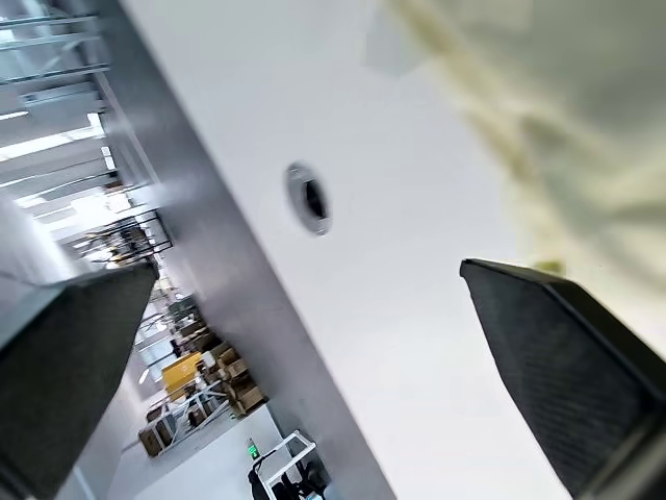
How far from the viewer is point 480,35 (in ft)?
0.35

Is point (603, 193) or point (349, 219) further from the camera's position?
point (349, 219)

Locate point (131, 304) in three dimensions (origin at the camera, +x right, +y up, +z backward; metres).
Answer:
(-0.053, -0.011, -0.084)

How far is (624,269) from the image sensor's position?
102 mm

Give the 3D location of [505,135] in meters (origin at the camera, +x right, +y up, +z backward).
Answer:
(0.063, 0.046, -0.115)

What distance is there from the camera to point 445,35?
0.379 ft

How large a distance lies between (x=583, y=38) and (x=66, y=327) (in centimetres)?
14.4

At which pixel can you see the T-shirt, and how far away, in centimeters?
(552, 104), 9.9 centimeters

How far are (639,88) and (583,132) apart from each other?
0.02m

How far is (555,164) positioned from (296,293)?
30.7 cm

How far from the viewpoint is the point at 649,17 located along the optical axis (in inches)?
2.86

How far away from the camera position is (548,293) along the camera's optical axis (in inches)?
2.40

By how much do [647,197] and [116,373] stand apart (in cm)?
15.1

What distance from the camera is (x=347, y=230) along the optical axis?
0.23 meters

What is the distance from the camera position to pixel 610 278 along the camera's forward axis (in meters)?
0.11

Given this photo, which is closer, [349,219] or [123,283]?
[123,283]

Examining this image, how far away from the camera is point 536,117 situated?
104mm

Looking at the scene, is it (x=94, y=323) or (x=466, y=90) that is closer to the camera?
(x=94, y=323)
